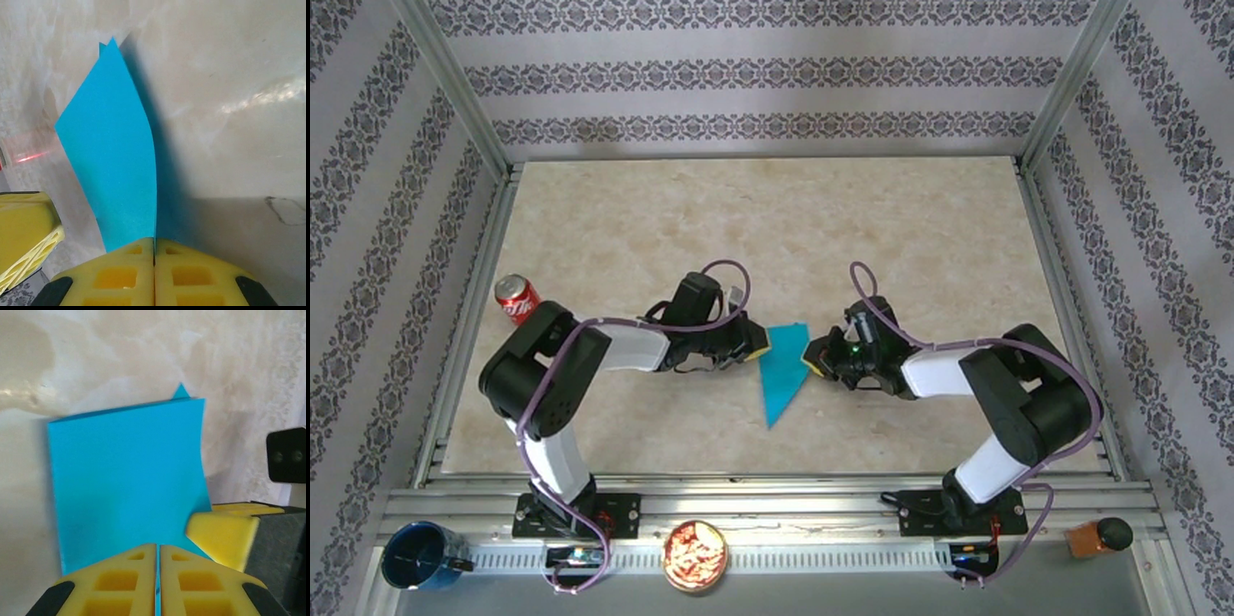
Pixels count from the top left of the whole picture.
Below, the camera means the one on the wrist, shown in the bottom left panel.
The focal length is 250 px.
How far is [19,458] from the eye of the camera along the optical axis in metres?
0.07

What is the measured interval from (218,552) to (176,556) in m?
0.07

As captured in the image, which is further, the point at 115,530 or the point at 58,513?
the point at 115,530

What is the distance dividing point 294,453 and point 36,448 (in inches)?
6.86

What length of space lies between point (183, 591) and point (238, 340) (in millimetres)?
172

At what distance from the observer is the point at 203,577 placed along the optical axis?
72 millimetres

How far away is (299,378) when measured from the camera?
0.41 m

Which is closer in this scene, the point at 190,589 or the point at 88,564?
the point at 190,589

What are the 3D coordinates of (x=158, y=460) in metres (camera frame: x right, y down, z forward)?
(0.003, -0.001, 0.123)

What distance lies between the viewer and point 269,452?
0.20 meters

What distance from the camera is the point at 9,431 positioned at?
69 millimetres

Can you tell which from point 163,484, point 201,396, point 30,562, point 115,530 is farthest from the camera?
point 201,396

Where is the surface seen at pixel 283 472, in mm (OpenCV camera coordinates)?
(101, 7, 192)

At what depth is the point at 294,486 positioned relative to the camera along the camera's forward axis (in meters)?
0.19

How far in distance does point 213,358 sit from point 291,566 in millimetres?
134

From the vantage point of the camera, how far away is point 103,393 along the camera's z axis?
92mm

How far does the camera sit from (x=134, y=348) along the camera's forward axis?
0.10m
